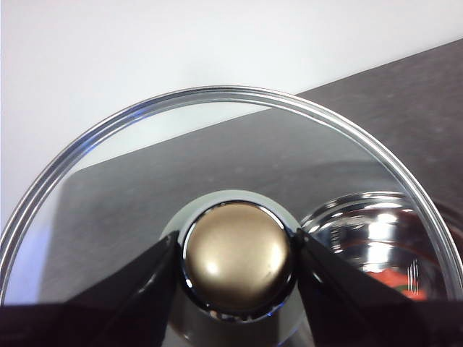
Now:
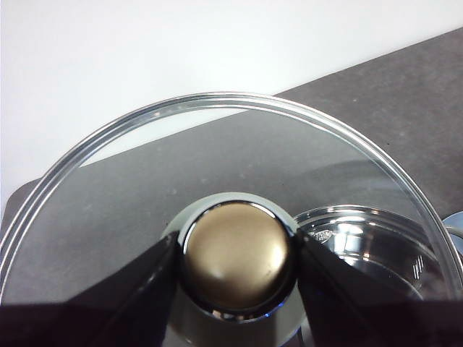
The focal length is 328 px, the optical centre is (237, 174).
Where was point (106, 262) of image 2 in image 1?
[148, 243]
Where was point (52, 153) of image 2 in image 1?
hidden
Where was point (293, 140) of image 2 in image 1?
[326, 134]
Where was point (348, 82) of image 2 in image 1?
[383, 79]
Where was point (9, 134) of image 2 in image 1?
[62, 124]
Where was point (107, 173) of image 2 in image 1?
[148, 162]
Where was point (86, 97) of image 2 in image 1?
[132, 91]
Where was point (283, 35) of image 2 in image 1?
[319, 31]
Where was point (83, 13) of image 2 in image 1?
[133, 12]
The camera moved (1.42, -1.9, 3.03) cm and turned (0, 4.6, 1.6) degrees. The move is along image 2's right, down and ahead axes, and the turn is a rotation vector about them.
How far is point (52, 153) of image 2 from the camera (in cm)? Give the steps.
Match in image 1: hidden, so can't triangulate
Estimated depth ≈ 75.9 cm
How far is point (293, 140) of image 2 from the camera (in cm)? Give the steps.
Match in image 1: (326, 134)
Lens distortion: small
Without the rotation = (326, 134) rotated by (0, -4.6, -1.6) degrees = (297, 133)
Parallax in y = 133 - 140 = -7 px, too small to triangulate
Estimated depth ≈ 72.3 cm
